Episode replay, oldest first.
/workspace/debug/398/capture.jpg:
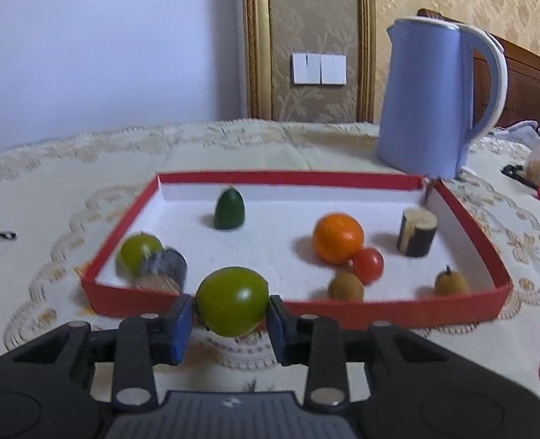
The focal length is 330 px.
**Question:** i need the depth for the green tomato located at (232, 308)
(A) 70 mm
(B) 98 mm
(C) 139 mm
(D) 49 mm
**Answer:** C

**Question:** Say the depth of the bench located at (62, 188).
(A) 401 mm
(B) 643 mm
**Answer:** A

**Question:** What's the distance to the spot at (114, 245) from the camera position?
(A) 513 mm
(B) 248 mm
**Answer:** B

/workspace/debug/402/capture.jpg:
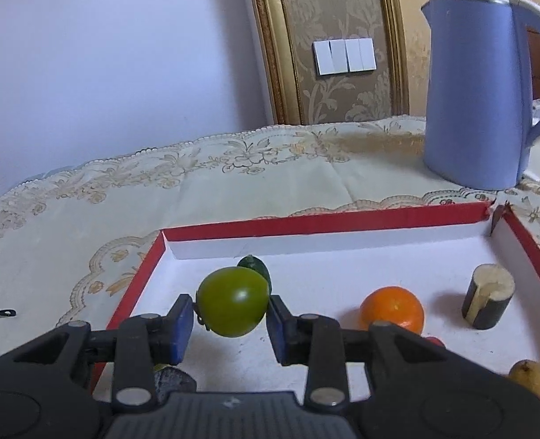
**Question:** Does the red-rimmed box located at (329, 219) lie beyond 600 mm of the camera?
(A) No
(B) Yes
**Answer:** A

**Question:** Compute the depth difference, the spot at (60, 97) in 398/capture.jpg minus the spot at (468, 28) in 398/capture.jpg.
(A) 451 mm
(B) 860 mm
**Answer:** A

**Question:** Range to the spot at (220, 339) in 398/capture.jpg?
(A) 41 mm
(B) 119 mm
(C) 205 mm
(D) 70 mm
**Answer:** C

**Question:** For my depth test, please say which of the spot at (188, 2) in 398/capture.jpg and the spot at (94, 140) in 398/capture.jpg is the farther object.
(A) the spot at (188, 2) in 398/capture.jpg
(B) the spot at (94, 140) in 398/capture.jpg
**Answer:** A

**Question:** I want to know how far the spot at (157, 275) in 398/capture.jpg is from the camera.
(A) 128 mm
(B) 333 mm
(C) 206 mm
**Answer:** C

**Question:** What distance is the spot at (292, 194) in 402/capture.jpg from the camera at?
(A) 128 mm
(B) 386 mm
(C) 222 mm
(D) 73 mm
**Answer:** B

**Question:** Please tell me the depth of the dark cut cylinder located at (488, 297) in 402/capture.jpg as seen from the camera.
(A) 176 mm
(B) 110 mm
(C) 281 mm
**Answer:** A

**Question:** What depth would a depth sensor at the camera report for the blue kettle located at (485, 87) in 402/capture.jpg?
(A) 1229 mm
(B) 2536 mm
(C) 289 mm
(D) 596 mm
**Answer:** C

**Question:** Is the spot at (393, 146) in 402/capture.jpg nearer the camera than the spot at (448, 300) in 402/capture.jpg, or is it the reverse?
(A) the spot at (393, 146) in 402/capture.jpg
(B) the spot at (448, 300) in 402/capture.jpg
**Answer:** B

